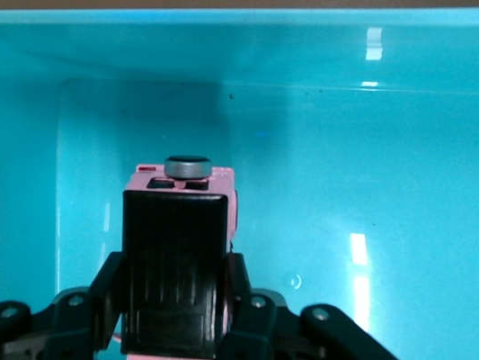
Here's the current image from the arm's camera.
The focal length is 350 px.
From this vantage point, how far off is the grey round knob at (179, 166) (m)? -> Roughly 0.150 m from the viewpoint.
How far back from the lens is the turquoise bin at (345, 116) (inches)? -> The depth is 7.5 in.
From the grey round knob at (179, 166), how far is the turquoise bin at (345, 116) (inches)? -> 4.0 in or so.
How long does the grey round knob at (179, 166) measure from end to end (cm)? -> Around 2.0 cm long.
